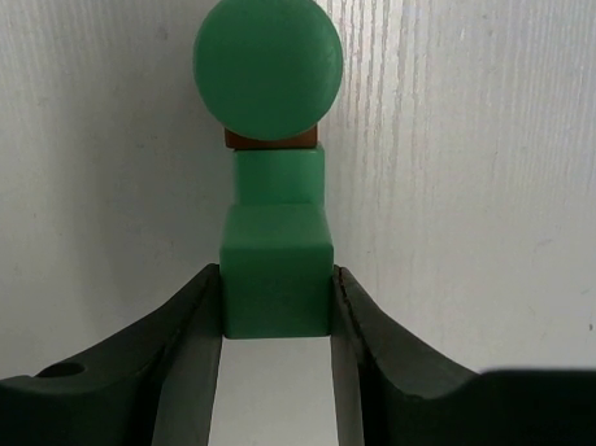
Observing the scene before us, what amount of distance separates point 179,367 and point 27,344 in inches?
6.39

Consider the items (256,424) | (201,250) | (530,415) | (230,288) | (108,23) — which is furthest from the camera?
(256,424)

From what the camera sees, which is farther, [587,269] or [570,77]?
[587,269]

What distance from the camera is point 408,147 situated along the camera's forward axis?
196 millimetres

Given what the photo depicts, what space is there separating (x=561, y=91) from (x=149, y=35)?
0.153 metres

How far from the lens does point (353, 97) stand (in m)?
0.188

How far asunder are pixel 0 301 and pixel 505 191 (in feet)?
0.697

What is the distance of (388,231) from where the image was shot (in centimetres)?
20.9

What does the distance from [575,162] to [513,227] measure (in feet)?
0.115

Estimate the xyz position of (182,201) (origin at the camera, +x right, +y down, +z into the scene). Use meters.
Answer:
(-0.045, -0.008, 0.199)

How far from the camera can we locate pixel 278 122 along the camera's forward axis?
0.101m

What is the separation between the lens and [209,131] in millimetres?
189

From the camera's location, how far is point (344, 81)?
186mm

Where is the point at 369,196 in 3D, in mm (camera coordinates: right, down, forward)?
(28, -11, 203)

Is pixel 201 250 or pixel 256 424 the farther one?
pixel 256 424

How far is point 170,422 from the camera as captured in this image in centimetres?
8.4

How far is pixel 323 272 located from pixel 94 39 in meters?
0.117

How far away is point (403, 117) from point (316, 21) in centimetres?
10.4

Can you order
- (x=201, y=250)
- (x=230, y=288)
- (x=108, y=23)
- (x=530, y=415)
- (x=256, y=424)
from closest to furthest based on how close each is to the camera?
(x=530, y=415) < (x=230, y=288) < (x=108, y=23) < (x=201, y=250) < (x=256, y=424)

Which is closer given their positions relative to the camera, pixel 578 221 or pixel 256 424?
pixel 578 221

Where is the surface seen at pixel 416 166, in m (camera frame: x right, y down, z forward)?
(0.046, -0.022, 0.199)

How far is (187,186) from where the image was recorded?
19.7cm

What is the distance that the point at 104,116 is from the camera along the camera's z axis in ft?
0.608
